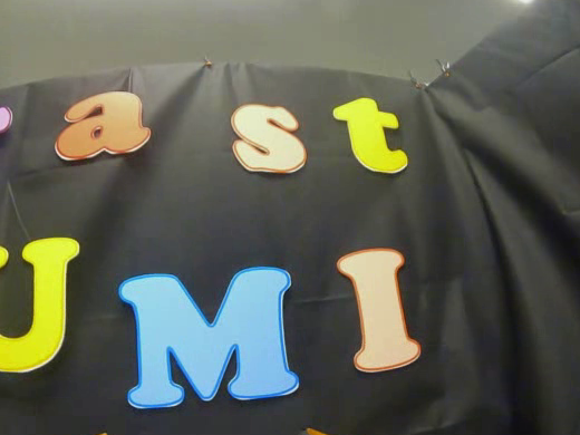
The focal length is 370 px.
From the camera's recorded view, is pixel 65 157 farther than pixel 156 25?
No

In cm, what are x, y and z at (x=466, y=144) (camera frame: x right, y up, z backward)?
(52.6, 26.4, -93.7)

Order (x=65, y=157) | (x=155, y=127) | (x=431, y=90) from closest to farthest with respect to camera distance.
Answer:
(x=65, y=157) < (x=155, y=127) < (x=431, y=90)

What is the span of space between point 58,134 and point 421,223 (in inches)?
35.62

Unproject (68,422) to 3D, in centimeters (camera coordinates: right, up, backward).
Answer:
(-40.7, -43.3, -46.9)

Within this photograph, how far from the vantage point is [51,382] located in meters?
0.49

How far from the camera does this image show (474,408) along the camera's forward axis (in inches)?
26.24

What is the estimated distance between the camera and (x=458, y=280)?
2.665 ft

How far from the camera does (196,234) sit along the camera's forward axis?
27.60 inches

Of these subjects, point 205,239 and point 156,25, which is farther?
point 156,25

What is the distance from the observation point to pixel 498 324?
748 mm

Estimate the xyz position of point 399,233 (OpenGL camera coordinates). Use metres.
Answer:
(0.269, -0.033, -0.841)

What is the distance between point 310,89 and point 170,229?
0.60 metres

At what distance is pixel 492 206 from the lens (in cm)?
84.6

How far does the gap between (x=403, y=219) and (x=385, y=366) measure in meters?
0.39

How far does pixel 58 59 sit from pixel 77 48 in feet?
0.48

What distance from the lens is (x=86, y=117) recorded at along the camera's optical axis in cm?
72.6

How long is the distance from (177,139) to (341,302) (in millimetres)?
544

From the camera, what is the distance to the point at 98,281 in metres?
0.60

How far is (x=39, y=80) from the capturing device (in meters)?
0.75

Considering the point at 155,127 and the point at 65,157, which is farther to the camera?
the point at 155,127

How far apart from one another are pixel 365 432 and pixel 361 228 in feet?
1.69

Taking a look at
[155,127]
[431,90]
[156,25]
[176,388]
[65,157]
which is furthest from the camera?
[156,25]
